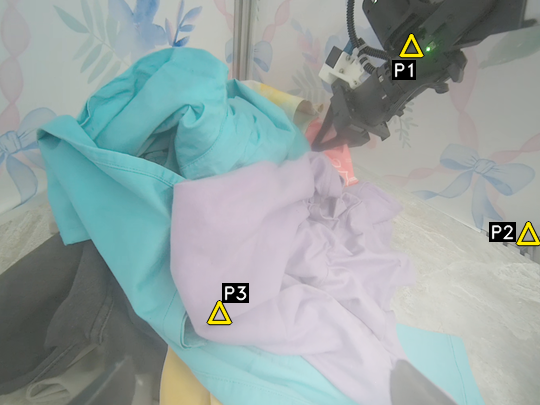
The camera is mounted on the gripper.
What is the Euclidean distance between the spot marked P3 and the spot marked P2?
24.6 inches
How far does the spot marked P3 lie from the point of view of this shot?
8.7 inches
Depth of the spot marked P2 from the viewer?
21.0 inches
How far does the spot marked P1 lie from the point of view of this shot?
12.4 inches
